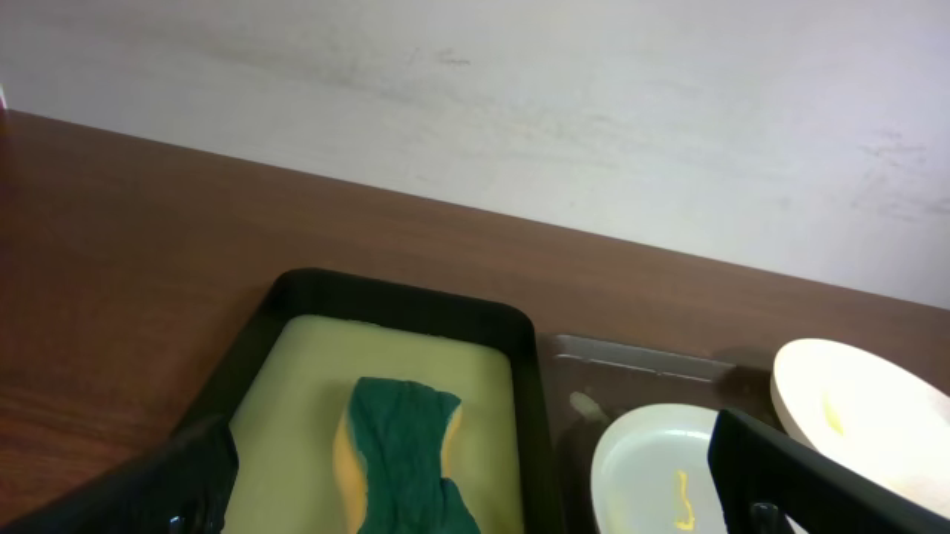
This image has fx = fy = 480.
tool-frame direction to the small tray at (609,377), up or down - down
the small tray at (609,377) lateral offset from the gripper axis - 10.8 centimetres to the right
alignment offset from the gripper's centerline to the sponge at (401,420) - 4.1 centimetres to the left and 12.3 centimetres down
